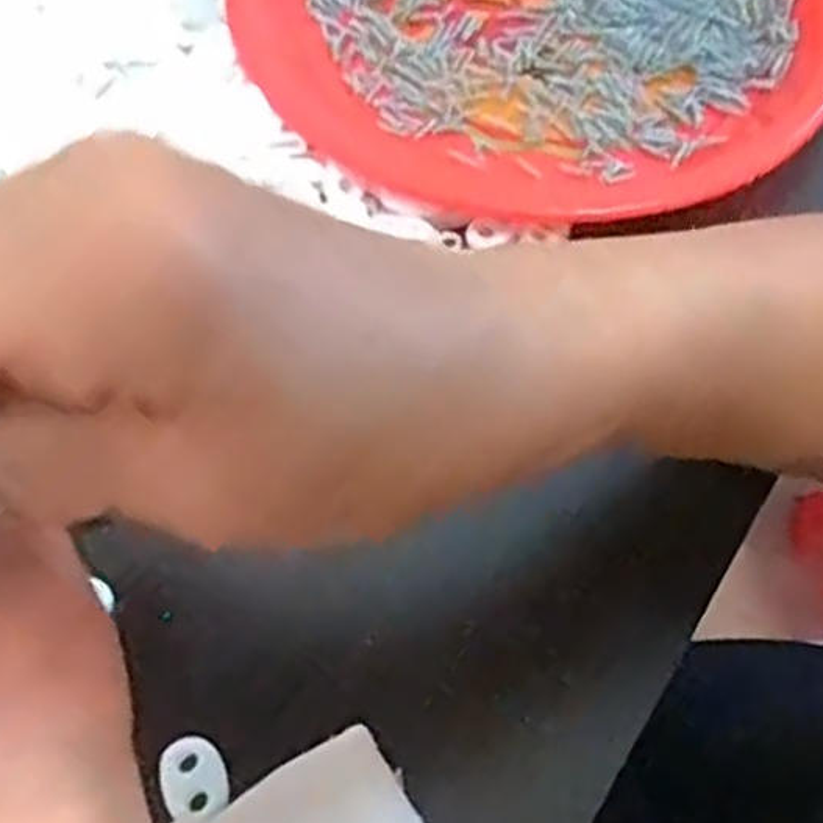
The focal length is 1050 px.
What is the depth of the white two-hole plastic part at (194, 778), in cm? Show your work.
Opposite edges: (187, 736), (187, 819)
Physical size ≈ 2.1 cm
Size in the image = 819 − 736 = 83 px
Depth = focal length × physical size / size in the image = 1050 × 2.1 / 83 = 26.6 cm
